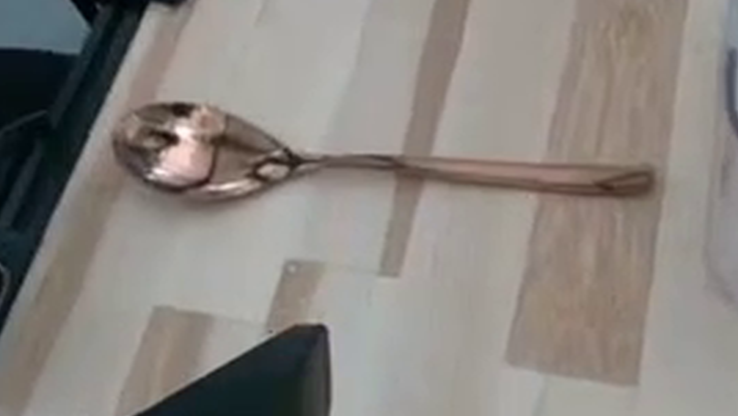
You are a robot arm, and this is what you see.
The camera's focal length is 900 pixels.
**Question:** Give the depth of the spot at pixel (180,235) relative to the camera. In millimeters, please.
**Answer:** The depth is 357 mm.

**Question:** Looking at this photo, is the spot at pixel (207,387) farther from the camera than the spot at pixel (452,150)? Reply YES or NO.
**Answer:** NO

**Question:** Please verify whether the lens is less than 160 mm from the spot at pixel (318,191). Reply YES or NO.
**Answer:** NO

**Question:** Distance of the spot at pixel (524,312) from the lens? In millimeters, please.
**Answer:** About 314 mm from the camera.

